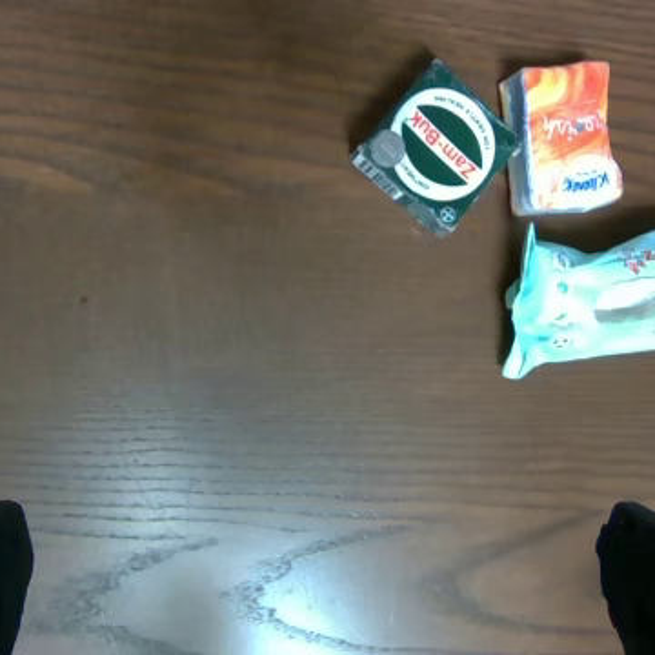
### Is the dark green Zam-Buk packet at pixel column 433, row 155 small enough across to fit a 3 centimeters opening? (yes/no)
No.

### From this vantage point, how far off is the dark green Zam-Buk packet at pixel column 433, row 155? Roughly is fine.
Approximately 30 centimeters.

